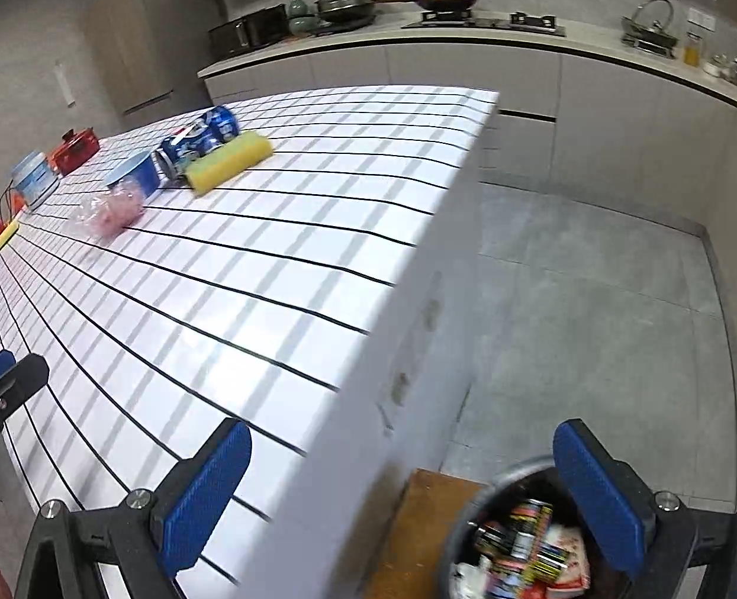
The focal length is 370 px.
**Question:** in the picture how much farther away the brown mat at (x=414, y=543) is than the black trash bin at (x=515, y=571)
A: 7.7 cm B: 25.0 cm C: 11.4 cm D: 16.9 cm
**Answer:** D

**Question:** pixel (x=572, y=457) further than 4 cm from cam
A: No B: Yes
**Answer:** B

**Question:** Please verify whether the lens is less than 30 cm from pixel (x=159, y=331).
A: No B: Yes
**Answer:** B

